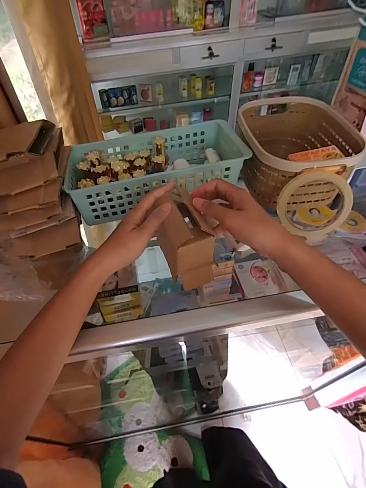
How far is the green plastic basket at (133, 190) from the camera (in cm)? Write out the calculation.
Endpoints: (64, 189), (252, 153)
Physical size ≈ 34.6 cm
Size in the image = √((252 - 64)² + (189 - 153)²) = 191 px
Focal length ≈ 260 px
Distance = focal length × physical size / size in the image = 260 × 34.6 / 191 = 47.1 cm
